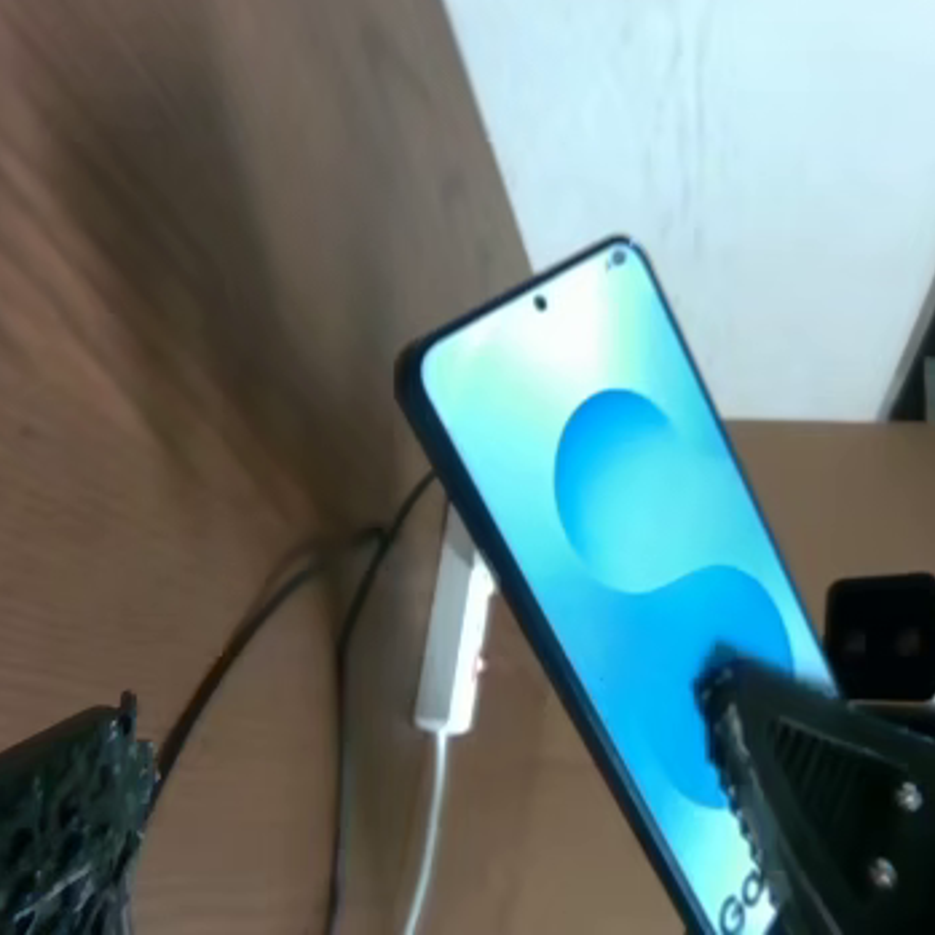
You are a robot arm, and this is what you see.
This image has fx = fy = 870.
1. Is the phone at (x=555, y=403) positioned less than 7 inches from the arm's fingertips?
(A) No
(B) Yes
(B)
